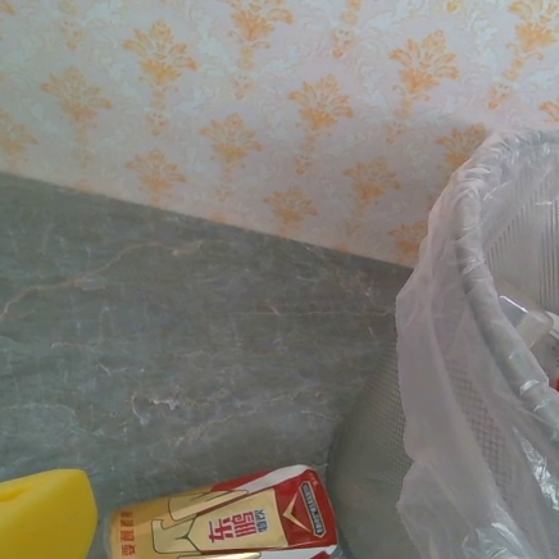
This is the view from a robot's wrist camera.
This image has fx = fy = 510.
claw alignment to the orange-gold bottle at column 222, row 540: Left: 74mm; down: 191mm.
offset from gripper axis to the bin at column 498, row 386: Right: 54mm; down: 29mm.
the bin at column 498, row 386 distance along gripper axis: 78mm.
